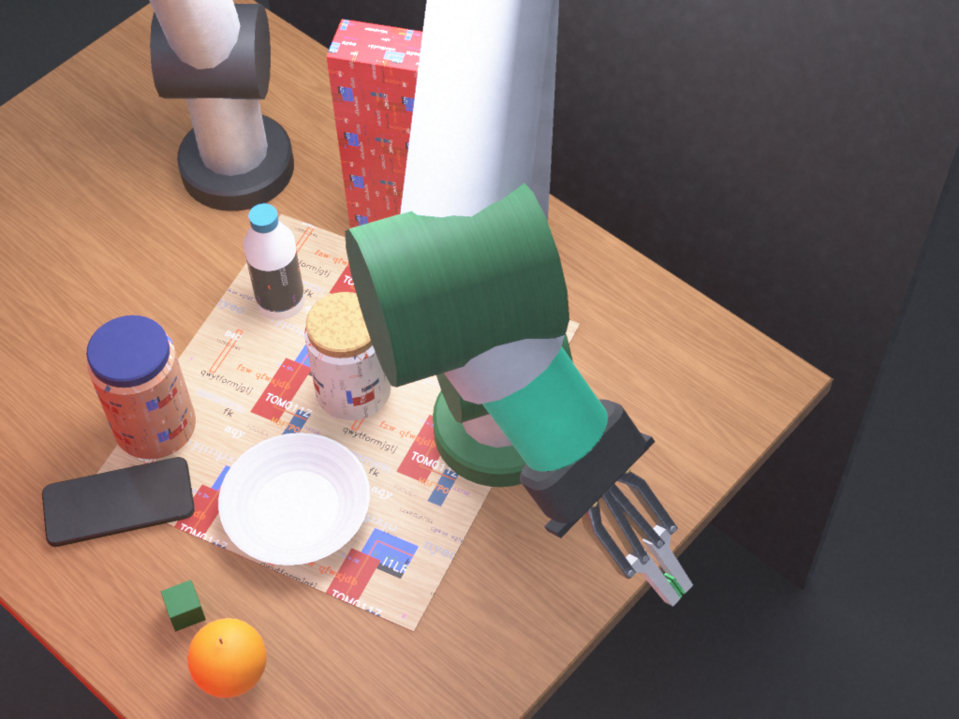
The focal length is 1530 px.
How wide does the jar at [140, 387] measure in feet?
0.3 feet
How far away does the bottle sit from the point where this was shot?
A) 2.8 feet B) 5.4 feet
B) 5.4 feet
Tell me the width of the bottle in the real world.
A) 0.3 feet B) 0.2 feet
B) 0.2 feet
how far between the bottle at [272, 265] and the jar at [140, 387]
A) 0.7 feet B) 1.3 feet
A) 0.7 feet
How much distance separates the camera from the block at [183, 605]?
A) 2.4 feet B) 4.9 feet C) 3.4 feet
B) 4.9 feet
